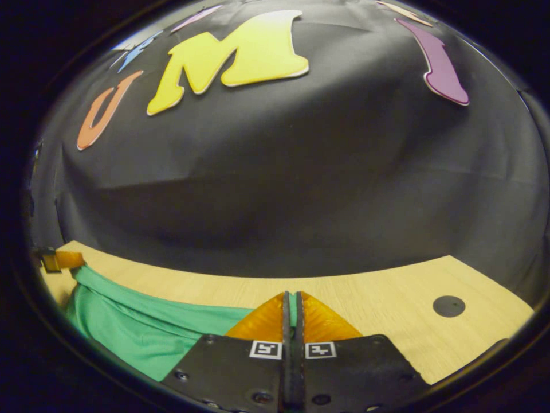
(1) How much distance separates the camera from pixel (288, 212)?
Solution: The z-distance from the camera to pixel (288, 212) is 283 millimetres.
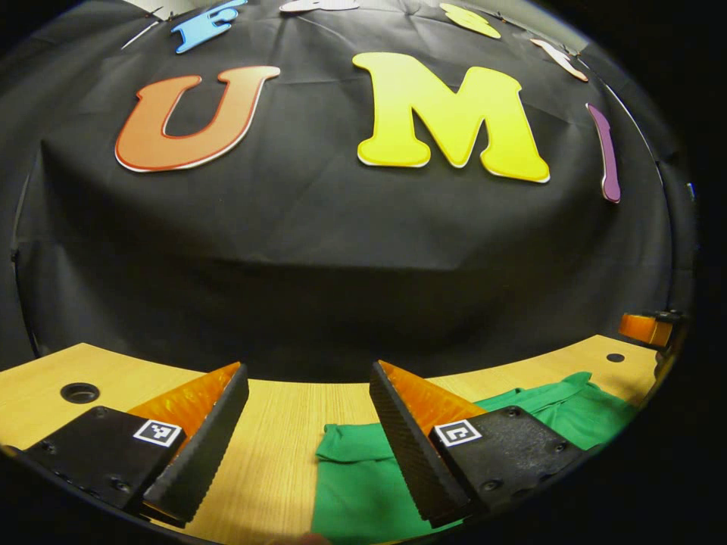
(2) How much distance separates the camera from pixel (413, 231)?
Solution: The z-distance from the camera to pixel (413, 231) is 353 millimetres.
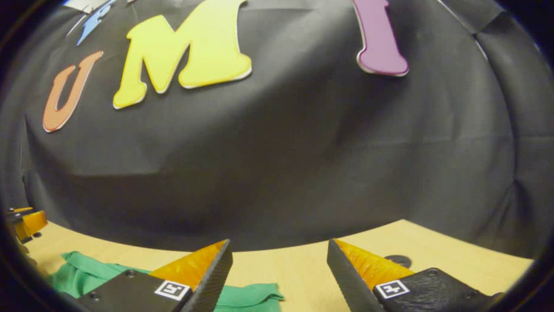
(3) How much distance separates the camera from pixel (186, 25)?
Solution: The z-distance from the camera to pixel (186, 25) is 314 millimetres.
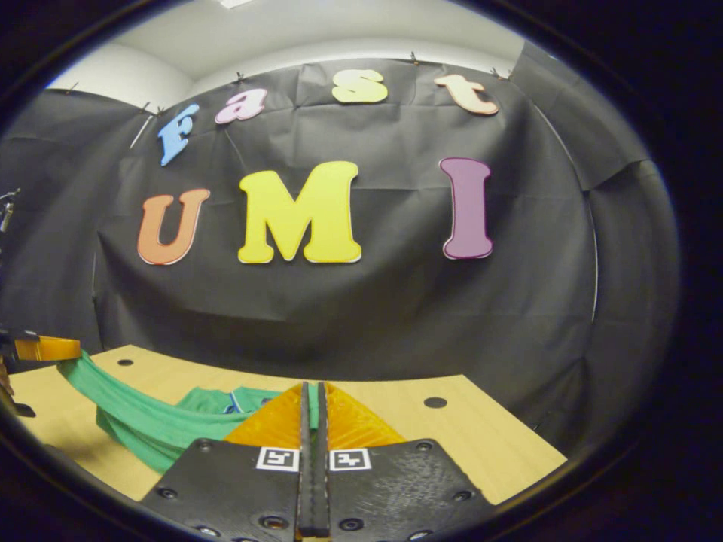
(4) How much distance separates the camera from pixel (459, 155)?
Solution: The z-distance from the camera to pixel (459, 155) is 587 millimetres.
